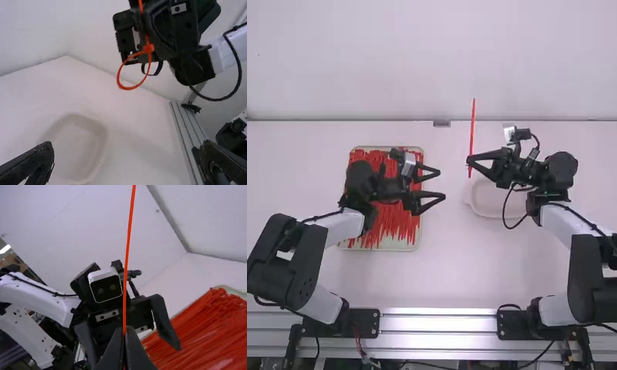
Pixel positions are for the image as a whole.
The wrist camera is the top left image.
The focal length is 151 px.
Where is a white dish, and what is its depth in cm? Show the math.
Position in the image: (76, 142)
Edges: (46, 132), (102, 162)
Apparent size = √((102 − 46)² + (162 − 132)²) = 64 px
Physical size ≈ 14.6 cm
Distance from the camera = focal length × physical size ÷ apparent size = 151 × 14.6 ÷ 64 = 34.4 cm
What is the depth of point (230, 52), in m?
0.263
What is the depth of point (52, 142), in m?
0.350
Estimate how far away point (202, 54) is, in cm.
26.1
